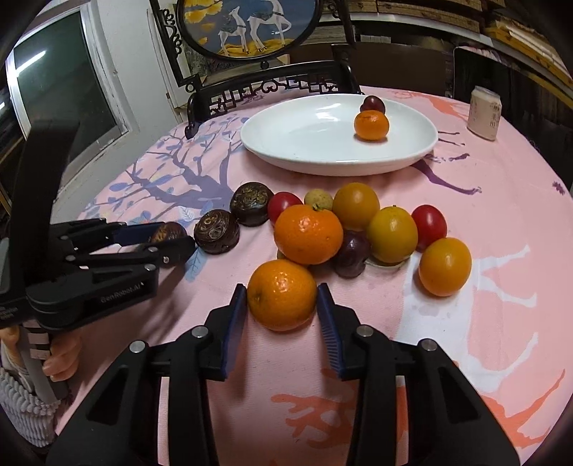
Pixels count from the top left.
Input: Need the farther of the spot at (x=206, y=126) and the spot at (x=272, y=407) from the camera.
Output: The spot at (x=206, y=126) is further away.
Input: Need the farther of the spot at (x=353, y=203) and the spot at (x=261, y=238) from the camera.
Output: The spot at (x=261, y=238) is further away.
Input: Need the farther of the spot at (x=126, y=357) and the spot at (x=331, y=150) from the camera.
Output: The spot at (x=331, y=150) is further away.
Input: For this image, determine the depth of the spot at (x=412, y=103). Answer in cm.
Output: Close to 35.9 cm.
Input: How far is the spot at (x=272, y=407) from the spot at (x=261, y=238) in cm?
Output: They're about 12.5 cm apart.
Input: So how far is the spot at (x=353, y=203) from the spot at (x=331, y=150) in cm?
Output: About 12.4 cm.
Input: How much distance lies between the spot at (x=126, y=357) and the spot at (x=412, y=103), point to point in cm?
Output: About 56.2 cm, straight-line.
